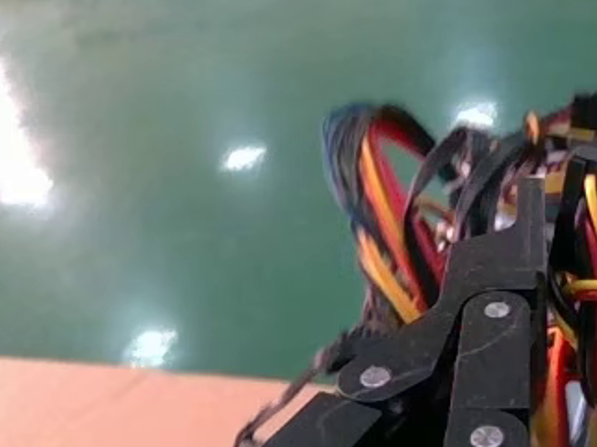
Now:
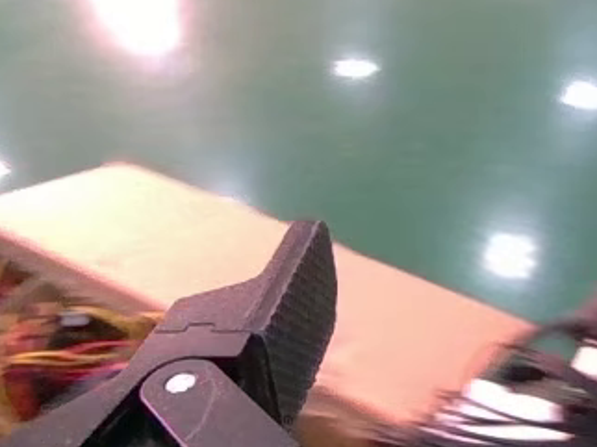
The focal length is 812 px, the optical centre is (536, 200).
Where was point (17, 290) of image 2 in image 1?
out of view
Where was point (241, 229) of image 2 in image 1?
[42, 385]
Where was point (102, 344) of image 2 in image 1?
out of view
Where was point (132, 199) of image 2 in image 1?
out of view
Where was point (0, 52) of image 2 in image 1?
out of view
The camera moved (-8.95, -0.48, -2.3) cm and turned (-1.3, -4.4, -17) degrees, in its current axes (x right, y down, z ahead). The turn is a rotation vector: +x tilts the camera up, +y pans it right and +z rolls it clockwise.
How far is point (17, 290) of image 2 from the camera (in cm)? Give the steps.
Same point in image 1: out of view, so can't triangulate
Depth ≈ 49.6 cm
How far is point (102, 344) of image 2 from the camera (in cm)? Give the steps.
Same point in image 1: out of view, so can't triangulate
Depth ≈ 44.9 cm
